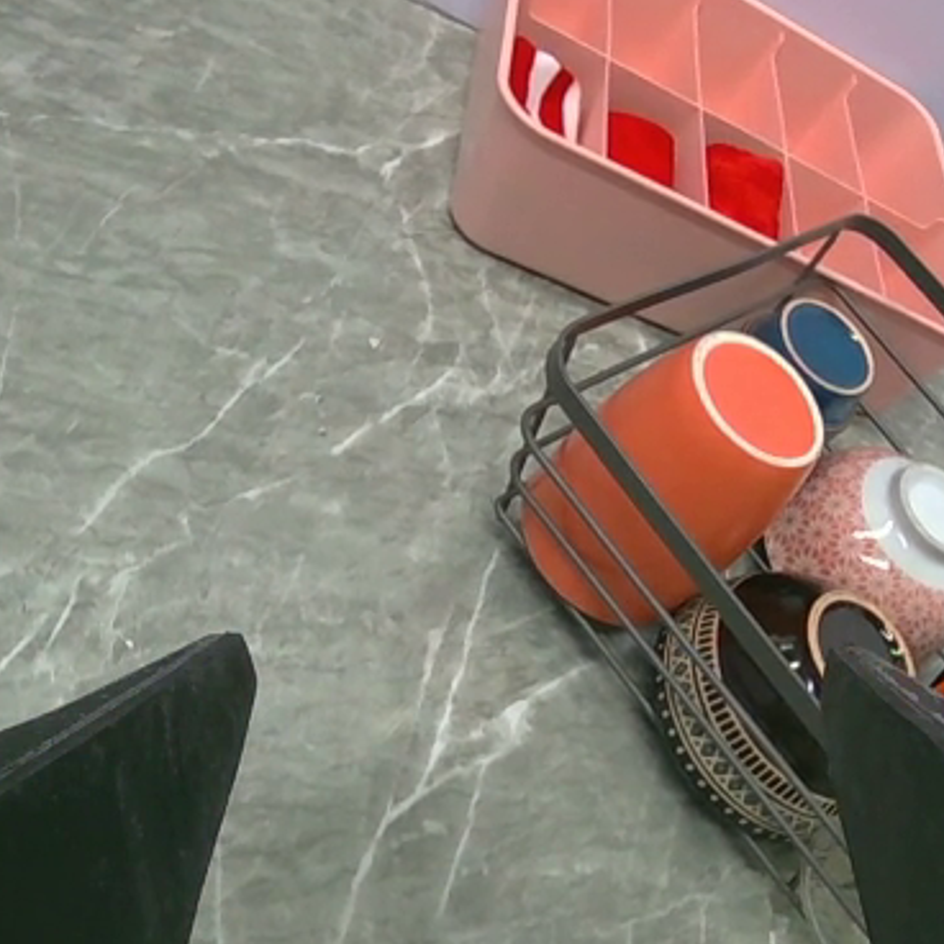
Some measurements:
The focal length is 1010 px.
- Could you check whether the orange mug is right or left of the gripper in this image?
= right
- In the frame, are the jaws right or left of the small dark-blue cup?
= left
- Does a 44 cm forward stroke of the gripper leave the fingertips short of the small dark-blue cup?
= no
